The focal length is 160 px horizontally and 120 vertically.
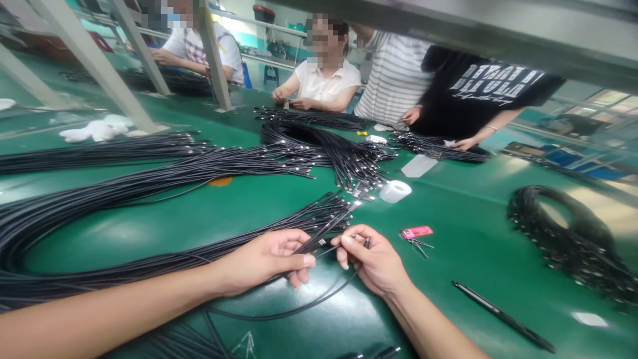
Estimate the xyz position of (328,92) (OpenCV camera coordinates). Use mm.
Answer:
(41, -713, 960)

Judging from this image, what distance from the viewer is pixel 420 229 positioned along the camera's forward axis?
0.377m

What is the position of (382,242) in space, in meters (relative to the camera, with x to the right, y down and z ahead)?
(0.100, 0.134, 0.259)

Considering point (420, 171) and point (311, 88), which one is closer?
point (420, 171)

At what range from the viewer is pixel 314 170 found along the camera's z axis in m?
0.472

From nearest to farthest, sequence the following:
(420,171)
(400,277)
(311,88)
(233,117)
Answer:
1. (400,277)
2. (420,171)
3. (233,117)
4. (311,88)

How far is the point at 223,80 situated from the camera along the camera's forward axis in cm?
57.1

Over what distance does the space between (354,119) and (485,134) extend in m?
0.643

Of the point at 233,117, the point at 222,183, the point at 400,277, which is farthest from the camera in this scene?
the point at 233,117

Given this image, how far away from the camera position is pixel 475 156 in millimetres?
784

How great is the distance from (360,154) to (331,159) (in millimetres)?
103

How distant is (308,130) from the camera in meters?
0.567

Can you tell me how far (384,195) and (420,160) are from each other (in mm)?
222

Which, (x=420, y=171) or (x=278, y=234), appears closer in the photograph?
(x=278, y=234)

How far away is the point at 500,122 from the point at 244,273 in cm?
123.9

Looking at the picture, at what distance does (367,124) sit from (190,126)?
2.637 feet

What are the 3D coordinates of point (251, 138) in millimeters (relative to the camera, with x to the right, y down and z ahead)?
(-247, -197, 553)

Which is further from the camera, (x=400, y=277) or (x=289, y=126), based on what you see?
(x=289, y=126)

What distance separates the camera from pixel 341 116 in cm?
91.3

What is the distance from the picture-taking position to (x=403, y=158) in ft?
2.287

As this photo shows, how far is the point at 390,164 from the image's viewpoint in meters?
0.633

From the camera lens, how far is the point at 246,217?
317mm

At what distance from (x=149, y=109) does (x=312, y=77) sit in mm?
825
